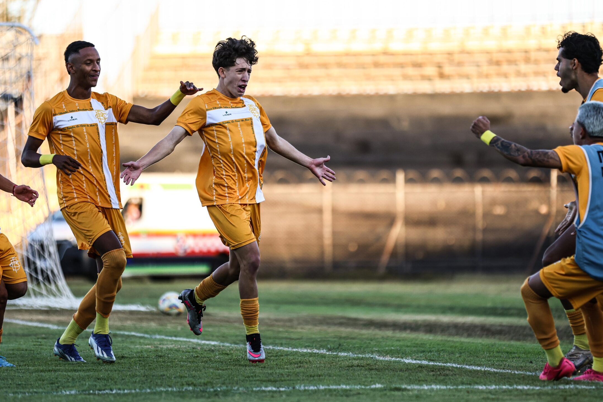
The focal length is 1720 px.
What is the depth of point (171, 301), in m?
20.219
